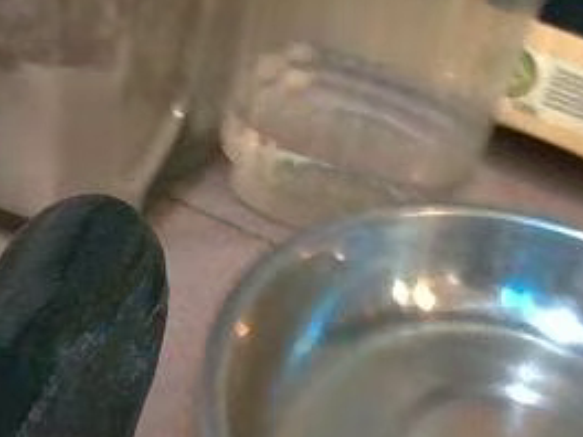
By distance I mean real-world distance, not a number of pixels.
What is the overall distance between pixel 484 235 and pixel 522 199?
0.242 ft

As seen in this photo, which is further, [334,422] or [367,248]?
[367,248]

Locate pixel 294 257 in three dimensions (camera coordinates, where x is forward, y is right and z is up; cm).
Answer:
(23.0, 0.1, -1.0)

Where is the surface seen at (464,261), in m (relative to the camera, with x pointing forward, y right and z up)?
(0.251, 0.050, -0.013)

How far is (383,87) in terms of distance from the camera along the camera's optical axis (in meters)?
0.262

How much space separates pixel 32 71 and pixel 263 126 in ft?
0.241

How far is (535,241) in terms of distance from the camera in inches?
9.82

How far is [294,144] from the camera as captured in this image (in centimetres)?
26.8

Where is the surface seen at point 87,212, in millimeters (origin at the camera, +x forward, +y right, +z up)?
(93, -21, 1)

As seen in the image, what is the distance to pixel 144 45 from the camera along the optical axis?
8.84 inches

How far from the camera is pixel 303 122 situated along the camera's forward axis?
0.871ft

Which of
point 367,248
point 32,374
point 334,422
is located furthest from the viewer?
point 367,248

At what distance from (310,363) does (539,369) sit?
0.065 meters

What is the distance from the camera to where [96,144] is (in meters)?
0.233

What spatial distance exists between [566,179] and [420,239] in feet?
0.354

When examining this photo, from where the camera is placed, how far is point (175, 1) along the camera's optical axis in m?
0.224

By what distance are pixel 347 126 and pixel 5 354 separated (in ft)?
0.661

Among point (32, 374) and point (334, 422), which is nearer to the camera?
point (32, 374)

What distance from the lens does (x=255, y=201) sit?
0.916ft

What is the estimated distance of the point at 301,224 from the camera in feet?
0.905

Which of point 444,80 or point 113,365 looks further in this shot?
point 444,80

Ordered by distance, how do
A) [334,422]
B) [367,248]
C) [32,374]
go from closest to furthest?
1. [32,374]
2. [334,422]
3. [367,248]

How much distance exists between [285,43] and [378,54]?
0.027 metres
